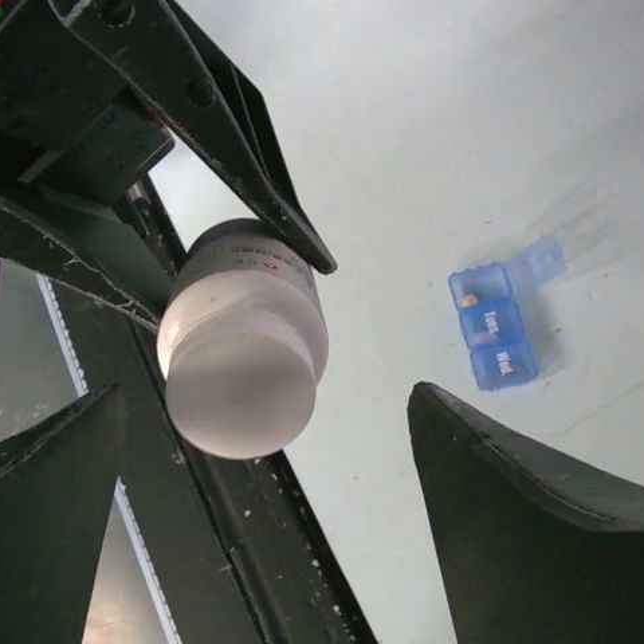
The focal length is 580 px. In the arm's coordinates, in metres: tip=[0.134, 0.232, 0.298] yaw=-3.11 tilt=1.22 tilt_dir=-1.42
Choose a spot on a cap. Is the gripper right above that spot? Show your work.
Cap: pixel (242, 369)
Where the gripper would land: (267, 390)
Error right in the picture ≈ -0.004 m
Error up in the picture ≈ 0.004 m
Picture right, in the arm's axes = (cos(yaw), sin(yaw)) = (cos(-3.11), sin(-3.11)) = (-1.000, -0.032)
Picture up, in the arm's axes = (-sin(yaw), cos(yaw)) = (0.032, -1.000)
Move = error right * picture right + error up * picture up = -0.004 * (-1.000, -0.032) + 0.004 * (0.032, -1.000) = (0.004, -0.004) m
Target = tip + move = (0.134, 0.232) + (0.004, -0.004) = (0.138, 0.228) m
Length of the move = sqrt(0.004^2 + (-0.004)^2) = 0.006 m
Lined up (within 0.02 m)? 0.006 < 0.02, so yes
